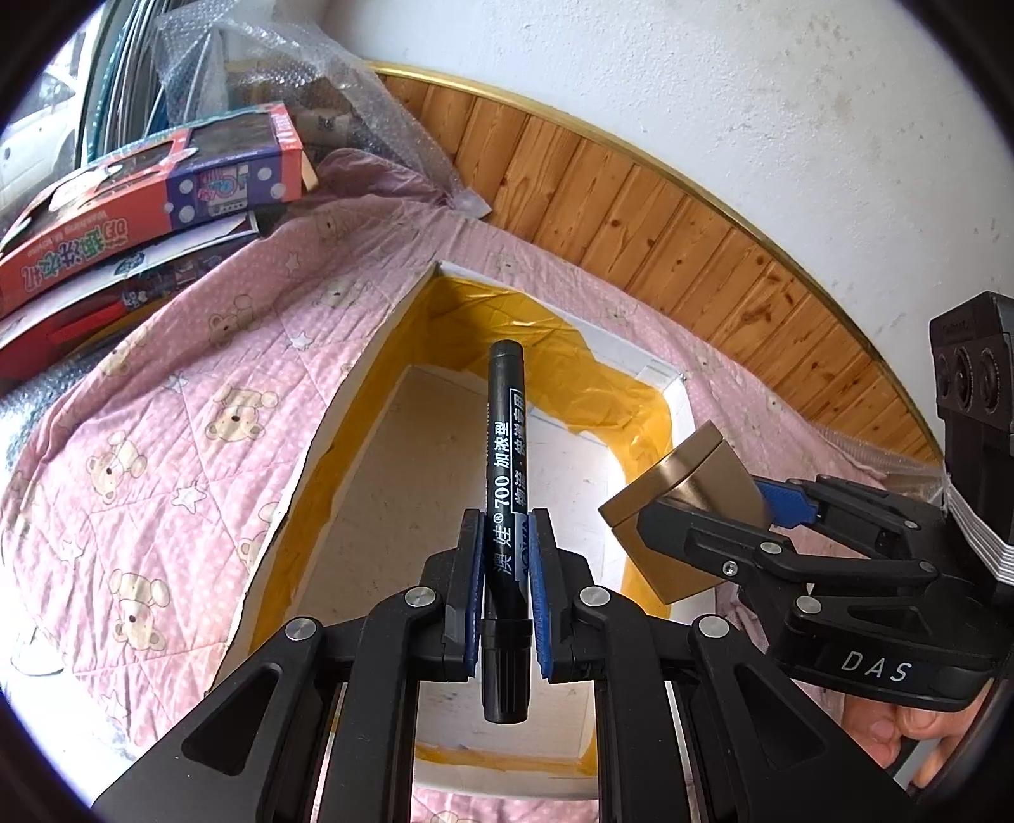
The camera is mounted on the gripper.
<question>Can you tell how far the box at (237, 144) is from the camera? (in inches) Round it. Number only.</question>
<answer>11</answer>
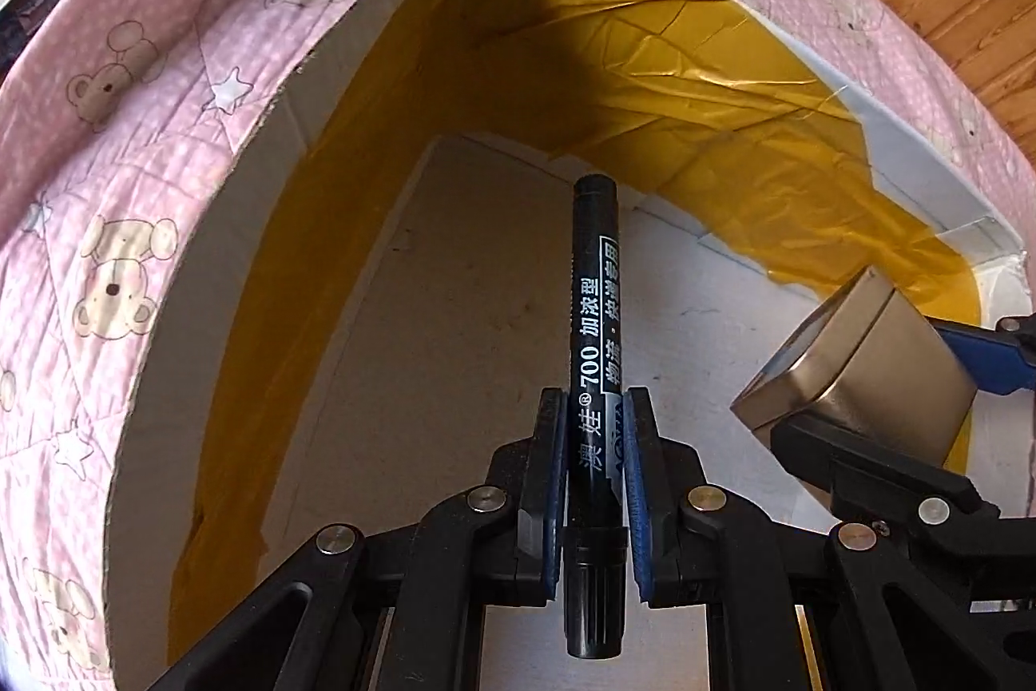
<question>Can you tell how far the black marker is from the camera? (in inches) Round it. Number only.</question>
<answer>4</answer>
